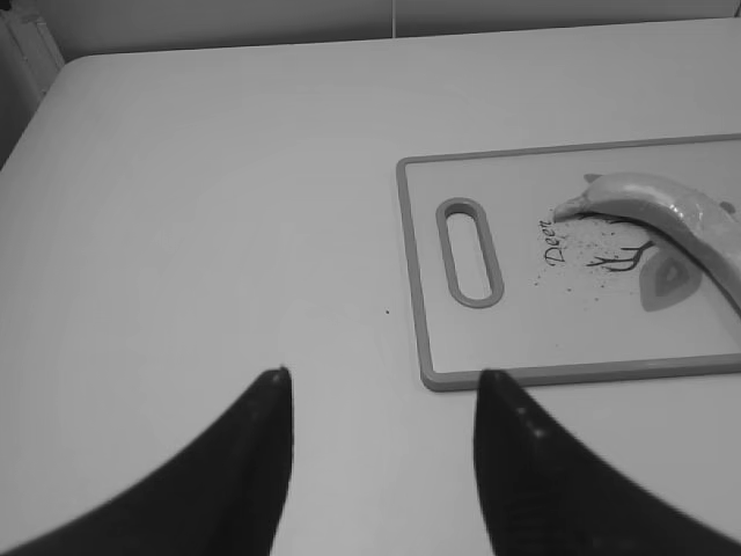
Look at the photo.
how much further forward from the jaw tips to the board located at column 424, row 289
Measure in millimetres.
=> Something like 287 mm.
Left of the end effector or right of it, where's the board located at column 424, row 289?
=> My answer: right.
